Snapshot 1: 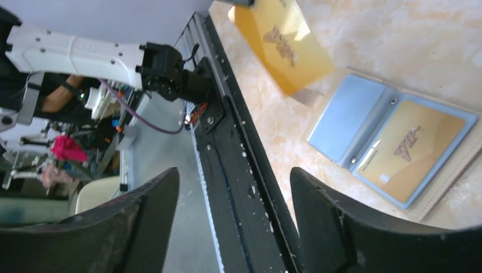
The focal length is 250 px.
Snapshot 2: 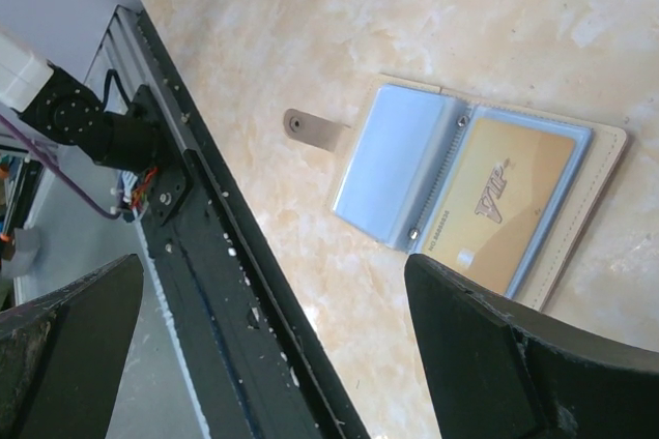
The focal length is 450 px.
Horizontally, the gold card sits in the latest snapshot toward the right.
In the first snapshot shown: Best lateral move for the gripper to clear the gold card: left.
